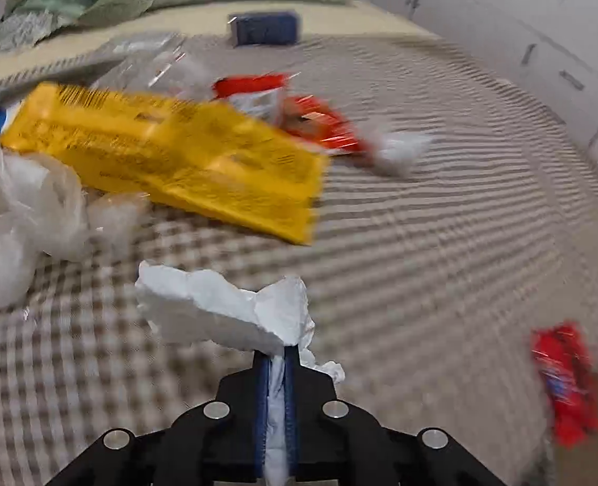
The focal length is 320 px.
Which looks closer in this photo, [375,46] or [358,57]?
[358,57]

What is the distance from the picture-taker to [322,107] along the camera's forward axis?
0.286 meters

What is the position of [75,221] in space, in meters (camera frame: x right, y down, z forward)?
(-0.119, -0.014, 0.144)

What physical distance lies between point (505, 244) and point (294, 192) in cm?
19.9

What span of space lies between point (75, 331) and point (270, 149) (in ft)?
0.544

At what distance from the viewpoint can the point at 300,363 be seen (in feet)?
0.341

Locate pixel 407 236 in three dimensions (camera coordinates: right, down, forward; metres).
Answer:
(0.079, -0.005, 0.227)

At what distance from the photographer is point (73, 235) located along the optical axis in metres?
0.145

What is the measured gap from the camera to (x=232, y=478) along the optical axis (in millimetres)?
58

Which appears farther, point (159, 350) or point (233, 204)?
point (233, 204)

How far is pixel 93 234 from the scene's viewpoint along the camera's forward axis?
0.512ft

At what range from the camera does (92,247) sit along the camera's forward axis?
160mm

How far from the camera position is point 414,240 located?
226 millimetres

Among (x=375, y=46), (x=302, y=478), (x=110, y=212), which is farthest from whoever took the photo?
(x=375, y=46)

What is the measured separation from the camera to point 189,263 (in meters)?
0.174

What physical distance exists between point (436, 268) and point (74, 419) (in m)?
0.234

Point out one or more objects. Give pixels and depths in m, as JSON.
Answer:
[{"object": "brown-checked bed cover", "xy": [436, 256], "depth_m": 0.220}, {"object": "crumpled white paper tissue", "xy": [226, 308], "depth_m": 0.103}]

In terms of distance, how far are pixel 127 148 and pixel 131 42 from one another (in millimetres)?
240
